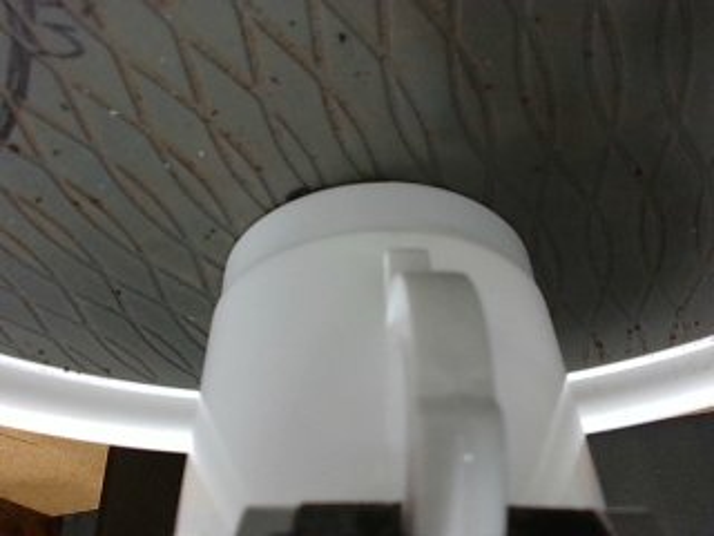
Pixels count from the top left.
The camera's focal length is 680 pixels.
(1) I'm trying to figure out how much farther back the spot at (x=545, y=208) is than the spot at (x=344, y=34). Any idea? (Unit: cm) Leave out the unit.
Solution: 3.0
